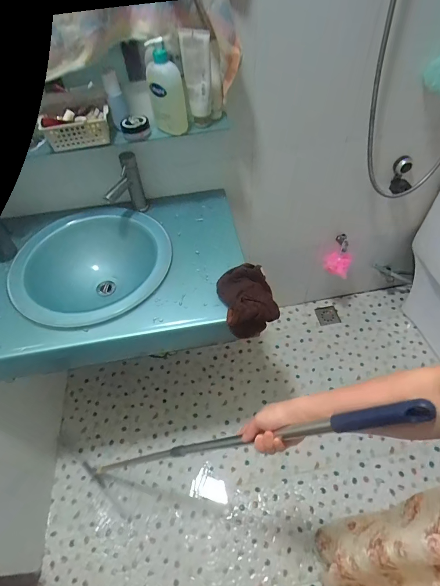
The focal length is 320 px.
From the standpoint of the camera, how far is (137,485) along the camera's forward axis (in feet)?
3.900

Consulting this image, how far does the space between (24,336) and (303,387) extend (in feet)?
3.670

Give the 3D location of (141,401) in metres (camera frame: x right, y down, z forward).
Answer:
(-0.334, 0.466, 1.387)

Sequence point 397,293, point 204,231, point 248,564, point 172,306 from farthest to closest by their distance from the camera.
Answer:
point 397,293
point 248,564
point 204,231
point 172,306

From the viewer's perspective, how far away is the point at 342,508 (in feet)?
3.707

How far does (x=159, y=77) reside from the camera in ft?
2.208

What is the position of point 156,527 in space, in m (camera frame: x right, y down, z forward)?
(-0.223, 0.823, 1.138)

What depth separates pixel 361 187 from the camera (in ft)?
3.965

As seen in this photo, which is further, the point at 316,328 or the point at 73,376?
the point at 316,328

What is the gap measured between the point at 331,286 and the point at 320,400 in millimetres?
1275

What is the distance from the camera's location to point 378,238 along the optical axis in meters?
1.451

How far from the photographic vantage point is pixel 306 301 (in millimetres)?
1714

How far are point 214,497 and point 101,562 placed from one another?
42.0cm

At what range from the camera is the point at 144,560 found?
1.088m

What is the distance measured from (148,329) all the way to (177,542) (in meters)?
0.843

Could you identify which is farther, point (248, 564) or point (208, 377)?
point (208, 377)

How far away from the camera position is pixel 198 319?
0.782 m

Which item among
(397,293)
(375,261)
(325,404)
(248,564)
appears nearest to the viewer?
(325,404)

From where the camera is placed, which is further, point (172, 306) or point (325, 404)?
point (172, 306)

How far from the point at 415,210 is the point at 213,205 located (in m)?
0.934

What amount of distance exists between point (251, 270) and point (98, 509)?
3.482 feet

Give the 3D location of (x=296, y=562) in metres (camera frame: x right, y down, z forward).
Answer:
(0.247, 0.874, 1.051)

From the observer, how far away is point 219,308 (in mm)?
798
